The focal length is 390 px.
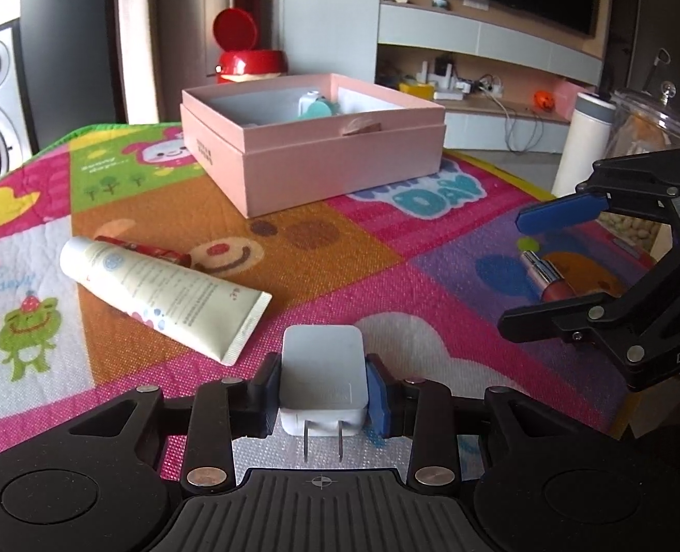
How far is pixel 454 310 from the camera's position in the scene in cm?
20.8

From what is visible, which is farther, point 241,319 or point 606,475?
point 241,319

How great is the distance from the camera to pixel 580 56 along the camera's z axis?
1852 millimetres

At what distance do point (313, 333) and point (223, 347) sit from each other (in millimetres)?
48

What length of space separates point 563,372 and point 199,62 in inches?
57.51

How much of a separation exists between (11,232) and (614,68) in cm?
330.8

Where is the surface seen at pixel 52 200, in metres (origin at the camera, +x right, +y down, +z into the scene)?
(-0.274, -0.072, 0.290)

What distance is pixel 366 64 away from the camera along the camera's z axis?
157.6cm

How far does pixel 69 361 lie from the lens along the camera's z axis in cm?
15.7

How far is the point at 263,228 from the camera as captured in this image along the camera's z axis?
0.866 ft

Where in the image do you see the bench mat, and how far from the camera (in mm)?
(319, 271), 229 mm

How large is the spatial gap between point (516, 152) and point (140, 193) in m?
2.304

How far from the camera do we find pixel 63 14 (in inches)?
28.74

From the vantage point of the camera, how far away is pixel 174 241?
247 millimetres

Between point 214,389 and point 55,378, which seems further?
point 55,378

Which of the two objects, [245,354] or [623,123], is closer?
[245,354]

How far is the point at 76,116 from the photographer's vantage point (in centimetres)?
95.3

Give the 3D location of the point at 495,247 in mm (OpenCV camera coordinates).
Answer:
(112, -20, 263)

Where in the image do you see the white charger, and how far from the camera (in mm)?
(322, 378), 135 mm
